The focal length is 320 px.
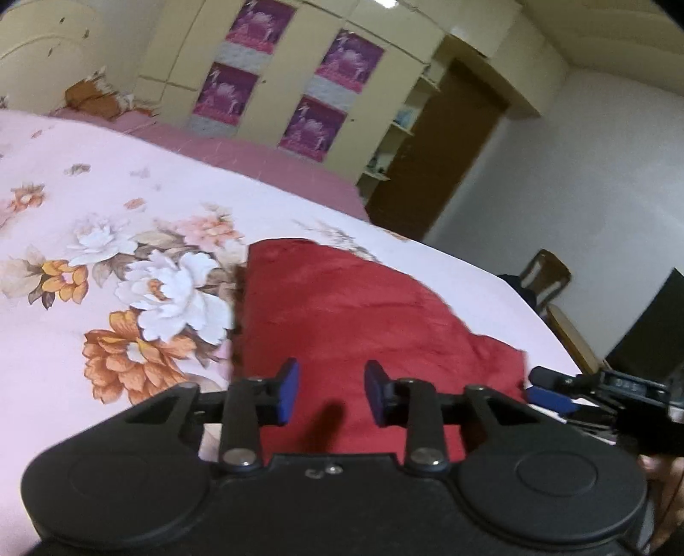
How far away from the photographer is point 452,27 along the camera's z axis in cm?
182.4

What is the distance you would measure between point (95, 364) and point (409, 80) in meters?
2.700

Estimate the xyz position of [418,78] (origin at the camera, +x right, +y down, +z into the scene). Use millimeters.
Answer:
(682, -1774, 2236)

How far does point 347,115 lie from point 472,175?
171.2 centimetres

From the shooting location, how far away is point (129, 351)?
0.211m

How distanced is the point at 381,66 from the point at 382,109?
369mm

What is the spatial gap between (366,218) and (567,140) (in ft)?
7.031

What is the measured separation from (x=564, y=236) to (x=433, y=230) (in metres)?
1.736

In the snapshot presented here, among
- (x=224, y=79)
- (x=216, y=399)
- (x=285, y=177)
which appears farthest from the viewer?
(x=224, y=79)

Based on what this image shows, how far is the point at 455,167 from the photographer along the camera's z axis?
10.375ft

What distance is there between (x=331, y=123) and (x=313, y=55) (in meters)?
0.592

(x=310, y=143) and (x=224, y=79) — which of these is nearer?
(x=224, y=79)

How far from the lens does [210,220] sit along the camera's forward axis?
43.0cm

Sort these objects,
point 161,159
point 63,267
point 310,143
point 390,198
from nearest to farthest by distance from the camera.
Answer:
point 63,267 < point 161,159 < point 310,143 < point 390,198

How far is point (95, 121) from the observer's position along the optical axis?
111.0 centimetres

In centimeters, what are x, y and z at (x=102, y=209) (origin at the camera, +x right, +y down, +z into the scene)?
(-30.2, -10.1, 32.0)

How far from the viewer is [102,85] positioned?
46.35 inches

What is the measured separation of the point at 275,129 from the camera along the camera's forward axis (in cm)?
226.4

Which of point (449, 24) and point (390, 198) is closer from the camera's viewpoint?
point (449, 24)

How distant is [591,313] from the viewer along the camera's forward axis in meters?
1.698

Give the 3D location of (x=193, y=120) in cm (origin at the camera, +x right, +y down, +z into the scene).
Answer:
(-112.7, -131.2, 207.5)

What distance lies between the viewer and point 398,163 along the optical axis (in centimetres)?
304.7
